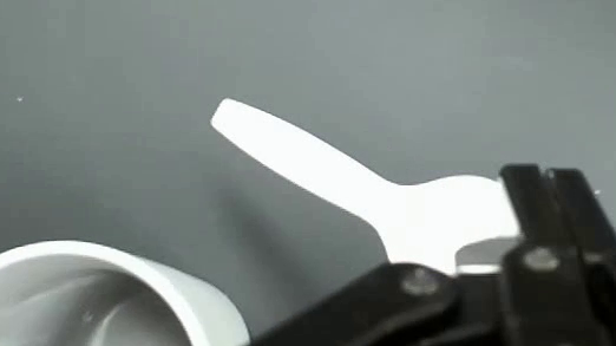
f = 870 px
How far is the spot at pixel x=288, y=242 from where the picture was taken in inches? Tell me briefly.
About 14.5 inches from the camera.
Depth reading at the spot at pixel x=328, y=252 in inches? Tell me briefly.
It's 14.4 inches away.
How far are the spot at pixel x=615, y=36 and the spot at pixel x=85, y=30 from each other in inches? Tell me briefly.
They're about 9.1 inches apart.
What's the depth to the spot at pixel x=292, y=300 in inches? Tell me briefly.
Close to 14.4 inches.
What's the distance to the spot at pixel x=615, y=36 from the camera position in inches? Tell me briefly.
Depth: 14.4 inches.
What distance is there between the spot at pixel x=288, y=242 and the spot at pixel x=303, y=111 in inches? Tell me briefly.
Looks like 2.2 inches.
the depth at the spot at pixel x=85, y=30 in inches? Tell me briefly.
15.2 inches, roughly.
